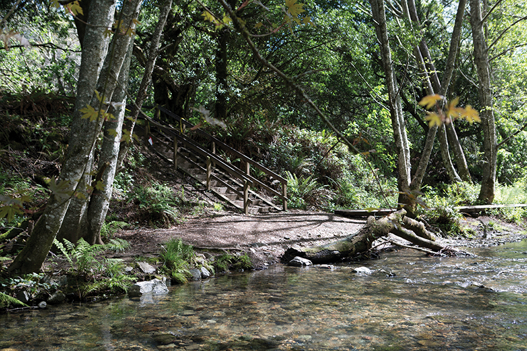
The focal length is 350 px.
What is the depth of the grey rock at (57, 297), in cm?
459.4
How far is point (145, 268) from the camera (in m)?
5.689
